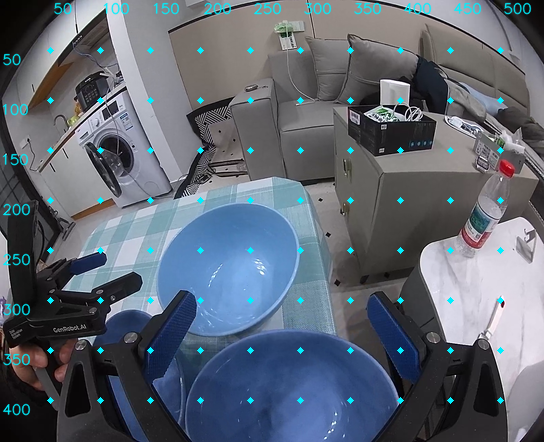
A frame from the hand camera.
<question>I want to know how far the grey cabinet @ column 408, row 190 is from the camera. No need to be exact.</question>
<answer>35 centimetres</answer>
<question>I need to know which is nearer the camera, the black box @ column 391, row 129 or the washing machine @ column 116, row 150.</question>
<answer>The black box</answer>
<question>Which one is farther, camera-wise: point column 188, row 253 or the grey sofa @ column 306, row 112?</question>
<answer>The grey sofa @ column 306, row 112</answer>
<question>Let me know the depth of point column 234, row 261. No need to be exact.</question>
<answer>29 centimetres</answer>
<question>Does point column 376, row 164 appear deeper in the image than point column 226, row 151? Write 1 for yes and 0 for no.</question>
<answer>0</answer>
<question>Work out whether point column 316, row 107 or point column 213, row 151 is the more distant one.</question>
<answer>Point column 213, row 151</answer>
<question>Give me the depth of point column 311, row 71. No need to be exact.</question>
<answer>105 centimetres</answer>
